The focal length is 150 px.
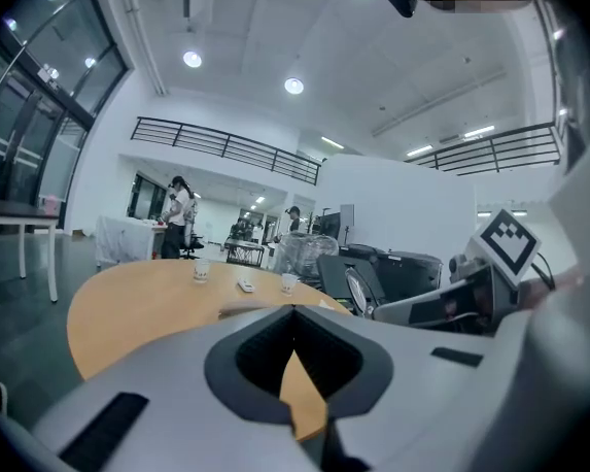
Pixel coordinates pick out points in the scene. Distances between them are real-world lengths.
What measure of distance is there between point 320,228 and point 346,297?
8.093 feet

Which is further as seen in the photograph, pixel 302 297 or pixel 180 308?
pixel 302 297

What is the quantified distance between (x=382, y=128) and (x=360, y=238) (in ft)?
14.667

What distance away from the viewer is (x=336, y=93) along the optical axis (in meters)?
3.209

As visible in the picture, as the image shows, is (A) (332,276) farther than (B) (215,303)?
Yes

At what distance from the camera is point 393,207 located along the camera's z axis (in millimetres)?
2109

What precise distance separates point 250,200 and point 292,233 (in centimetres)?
403.2

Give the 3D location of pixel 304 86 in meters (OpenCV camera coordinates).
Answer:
(0.281, -3.940, 3.074)

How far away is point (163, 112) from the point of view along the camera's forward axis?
2.801 metres

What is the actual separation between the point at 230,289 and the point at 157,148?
15.931ft

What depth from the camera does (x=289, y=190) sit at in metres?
4.277

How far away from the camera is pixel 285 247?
168.2cm

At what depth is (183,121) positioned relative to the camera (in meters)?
3.075

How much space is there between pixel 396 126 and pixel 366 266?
557.5 cm

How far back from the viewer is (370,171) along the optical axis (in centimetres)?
264.3

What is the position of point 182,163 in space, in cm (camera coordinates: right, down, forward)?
(-292.3, -186.6, 324.8)

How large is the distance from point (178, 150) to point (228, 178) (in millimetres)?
1582

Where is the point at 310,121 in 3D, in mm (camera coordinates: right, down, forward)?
(526, -3697, 4269)

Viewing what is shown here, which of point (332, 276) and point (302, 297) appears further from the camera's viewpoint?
point (332, 276)

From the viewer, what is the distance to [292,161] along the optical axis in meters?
4.239

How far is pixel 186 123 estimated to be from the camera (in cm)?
311.8

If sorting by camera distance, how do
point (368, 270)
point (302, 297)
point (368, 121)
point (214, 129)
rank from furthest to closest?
point (368, 121)
point (214, 129)
point (368, 270)
point (302, 297)

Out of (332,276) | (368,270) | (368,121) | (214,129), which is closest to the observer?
(332,276)
